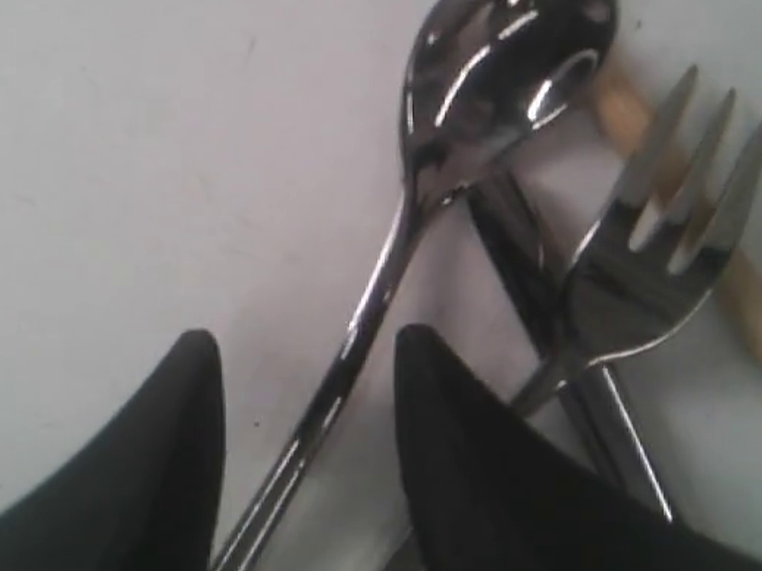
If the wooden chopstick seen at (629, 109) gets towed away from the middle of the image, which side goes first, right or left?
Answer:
right
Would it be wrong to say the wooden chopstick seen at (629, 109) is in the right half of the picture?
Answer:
no
